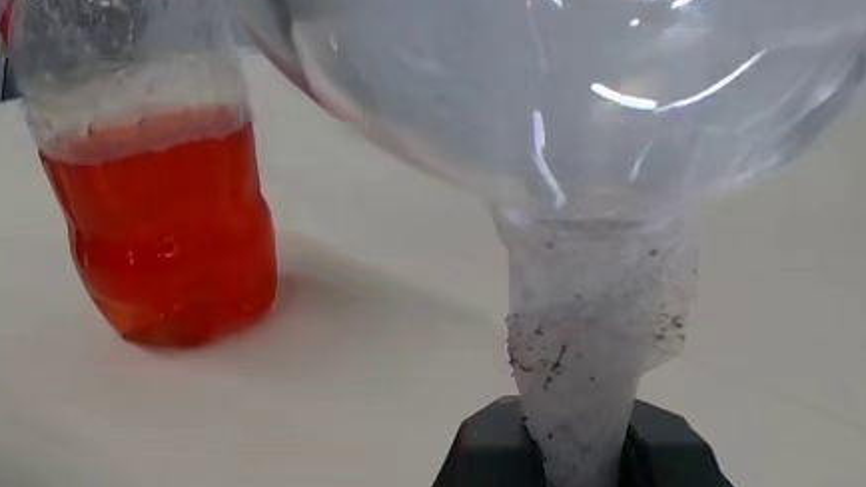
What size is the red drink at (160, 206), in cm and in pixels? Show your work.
Real span ≈ 7.6 cm
Edge pixels: (141, 121), (193, 344)
Span in the image = √((193 - 141)² + (344 - 121)²) = 229 px
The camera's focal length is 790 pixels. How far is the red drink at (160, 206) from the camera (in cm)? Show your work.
Distance = focal length × real span / span in the image = 790 × 7.6 / 229 = 26.2 cm
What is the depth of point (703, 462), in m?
0.076
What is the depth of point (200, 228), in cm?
25.0
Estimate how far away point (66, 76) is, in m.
0.220
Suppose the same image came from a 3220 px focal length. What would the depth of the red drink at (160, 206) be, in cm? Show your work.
Distance = focal length × real span / span in the image = 3220 × 7.6 / 229 = 106.9 cm
